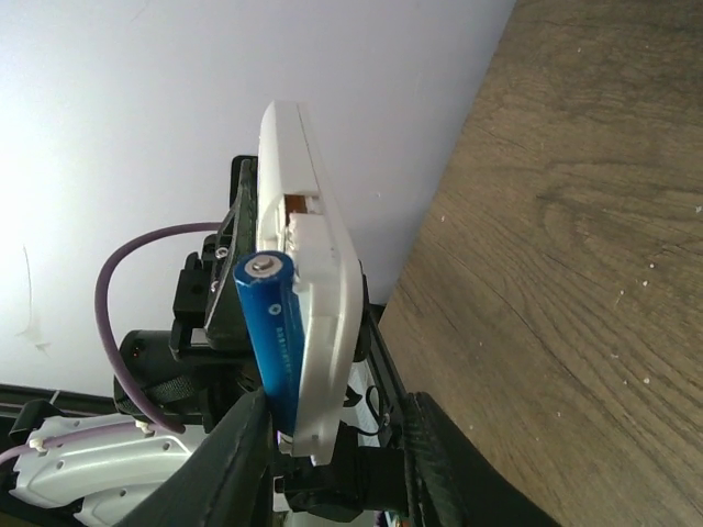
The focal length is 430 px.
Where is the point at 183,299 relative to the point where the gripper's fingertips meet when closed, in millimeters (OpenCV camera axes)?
(-88, -16, 128)

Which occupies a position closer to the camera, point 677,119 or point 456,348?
point 677,119

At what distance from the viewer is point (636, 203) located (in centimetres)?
29.4

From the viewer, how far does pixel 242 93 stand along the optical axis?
21.65 inches

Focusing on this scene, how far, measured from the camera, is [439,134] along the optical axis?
24.30 inches

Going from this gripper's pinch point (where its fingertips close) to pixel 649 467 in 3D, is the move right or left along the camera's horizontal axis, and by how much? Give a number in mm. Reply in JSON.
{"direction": "right", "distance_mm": 173}

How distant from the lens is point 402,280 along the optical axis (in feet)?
2.061

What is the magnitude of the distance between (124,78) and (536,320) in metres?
0.537

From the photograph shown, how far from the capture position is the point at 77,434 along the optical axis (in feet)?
1.152

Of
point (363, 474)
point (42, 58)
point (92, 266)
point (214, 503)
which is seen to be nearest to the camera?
point (214, 503)

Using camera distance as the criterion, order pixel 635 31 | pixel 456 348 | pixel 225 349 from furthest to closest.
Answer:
1. pixel 456 348
2. pixel 635 31
3. pixel 225 349

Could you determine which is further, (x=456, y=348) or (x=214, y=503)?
(x=456, y=348)

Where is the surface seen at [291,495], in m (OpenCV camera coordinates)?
(-0.053, 0.211, 0.387)

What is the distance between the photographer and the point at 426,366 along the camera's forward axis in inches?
20.07

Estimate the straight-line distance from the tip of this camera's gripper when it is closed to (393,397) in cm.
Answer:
47.4

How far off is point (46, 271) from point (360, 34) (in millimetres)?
551

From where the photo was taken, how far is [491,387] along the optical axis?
1.289 feet

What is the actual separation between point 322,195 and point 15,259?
0.685m

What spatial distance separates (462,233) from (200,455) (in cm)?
46.4

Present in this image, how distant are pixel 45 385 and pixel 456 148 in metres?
0.748

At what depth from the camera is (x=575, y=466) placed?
0.961 feet

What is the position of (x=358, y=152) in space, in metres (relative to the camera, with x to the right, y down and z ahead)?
(0.013, -0.159, 0.610)

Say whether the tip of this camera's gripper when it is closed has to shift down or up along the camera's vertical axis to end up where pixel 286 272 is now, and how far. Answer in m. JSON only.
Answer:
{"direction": "up", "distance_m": 0.033}

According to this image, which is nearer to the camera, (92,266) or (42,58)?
(42,58)

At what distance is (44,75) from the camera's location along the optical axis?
0.505 meters

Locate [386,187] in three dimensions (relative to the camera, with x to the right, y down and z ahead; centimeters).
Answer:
(5.5, -11.4, 64.2)

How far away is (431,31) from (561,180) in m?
0.306
